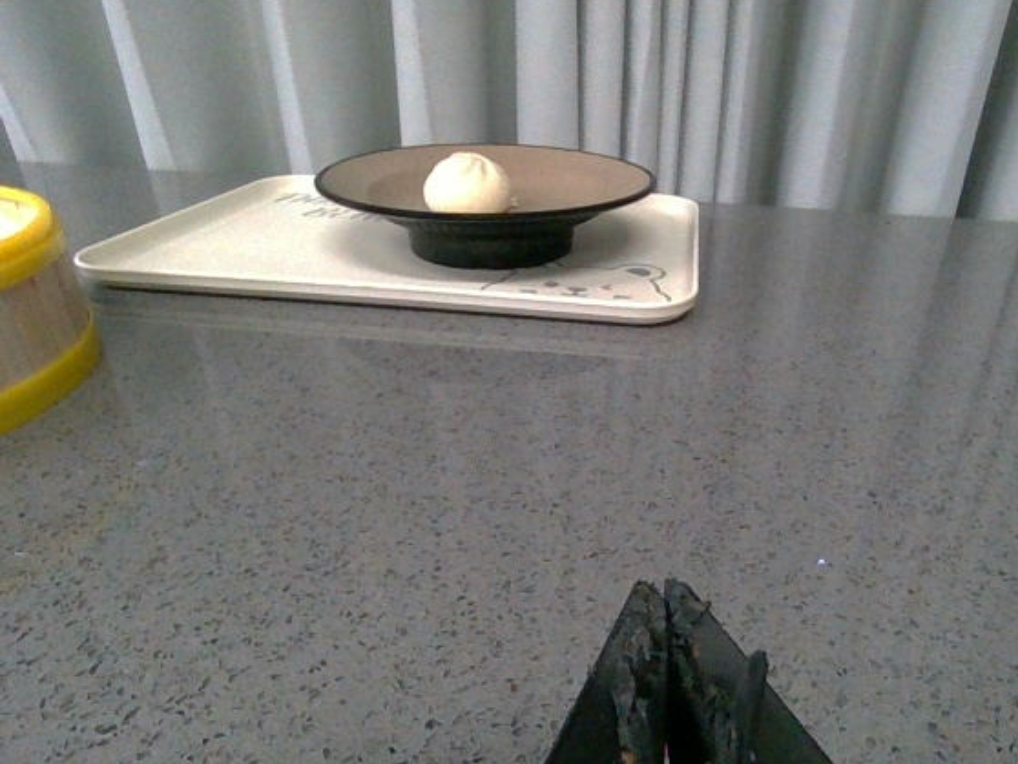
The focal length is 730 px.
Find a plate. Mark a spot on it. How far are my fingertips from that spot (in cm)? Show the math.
Where the fingertips would meet: pixel (641, 600), depth: about 10.0 cm
Plate: pixel (566, 186), depth: about 54.3 cm
Ahead = object depth - fingertip depth = 54.3 - 10.0 = 44.3 cm
Right of the fingertips: about -2.2 cm
Down from the fingertips: about -21.0 cm
Distance = sqrt(ahead^2 + right^2 + down^2) = sqrt(44.3^2 + (-2.2)^2 + (-21.0)^2) = 49.1 cm
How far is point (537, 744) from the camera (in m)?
0.170
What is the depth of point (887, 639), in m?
0.202
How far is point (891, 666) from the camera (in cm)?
19.3
